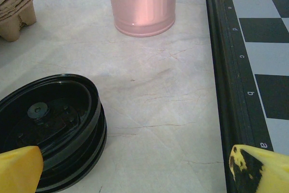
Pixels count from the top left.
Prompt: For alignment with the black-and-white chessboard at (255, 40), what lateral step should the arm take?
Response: Right 11.2 cm.

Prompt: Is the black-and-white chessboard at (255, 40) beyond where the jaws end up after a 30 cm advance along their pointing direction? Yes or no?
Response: No.

